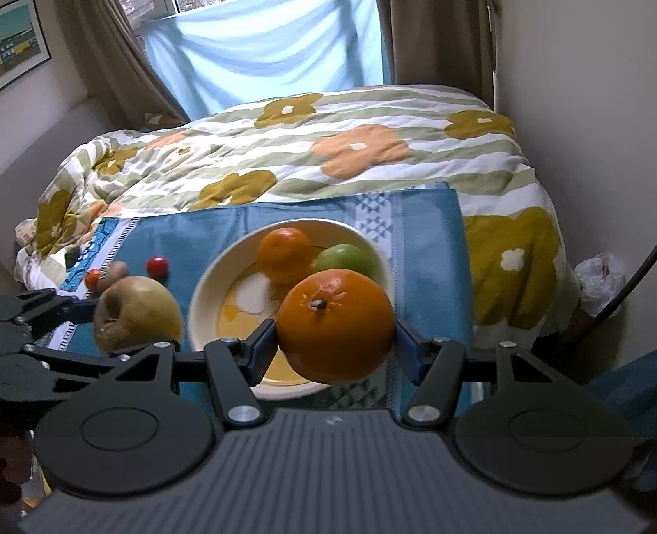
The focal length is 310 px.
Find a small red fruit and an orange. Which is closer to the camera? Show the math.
Small red fruit: pixel (156, 265), depth ≈ 36.3 cm
Orange: pixel (336, 319), depth ≈ 11.9 cm
Depths: 11.9 < 36.3
Answer: orange
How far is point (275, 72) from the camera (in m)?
1.416
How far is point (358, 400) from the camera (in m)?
0.233
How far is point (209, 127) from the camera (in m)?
1.200
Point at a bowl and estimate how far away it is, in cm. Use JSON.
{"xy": [236, 260], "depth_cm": 33.6}
